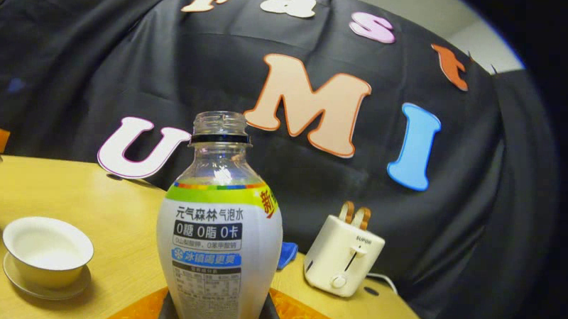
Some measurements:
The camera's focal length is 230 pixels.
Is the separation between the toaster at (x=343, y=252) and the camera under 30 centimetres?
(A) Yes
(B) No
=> B
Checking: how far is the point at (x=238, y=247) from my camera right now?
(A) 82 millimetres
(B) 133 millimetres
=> A
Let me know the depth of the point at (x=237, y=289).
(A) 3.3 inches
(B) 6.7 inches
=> A
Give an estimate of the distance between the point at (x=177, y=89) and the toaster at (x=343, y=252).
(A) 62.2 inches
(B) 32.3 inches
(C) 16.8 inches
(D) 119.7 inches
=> B
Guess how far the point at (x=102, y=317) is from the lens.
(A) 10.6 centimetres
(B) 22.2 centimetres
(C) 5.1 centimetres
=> A
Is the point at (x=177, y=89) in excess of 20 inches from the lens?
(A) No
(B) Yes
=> B
